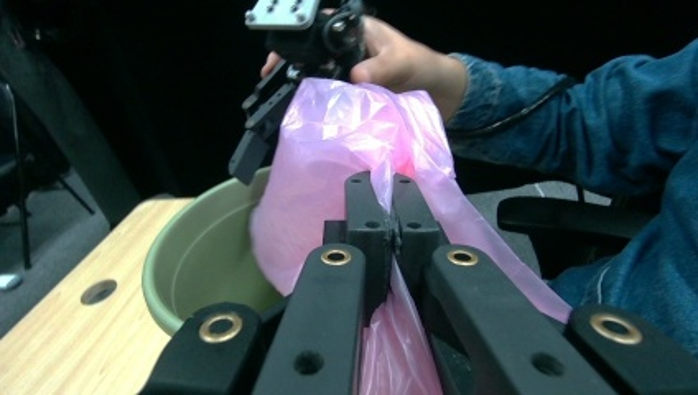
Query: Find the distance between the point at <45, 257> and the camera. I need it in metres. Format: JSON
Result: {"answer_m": 1.677}
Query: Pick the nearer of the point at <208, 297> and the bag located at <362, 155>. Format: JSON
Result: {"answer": "bag located at <362, 155>"}
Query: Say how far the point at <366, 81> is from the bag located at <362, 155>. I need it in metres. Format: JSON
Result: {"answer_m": 0.161}
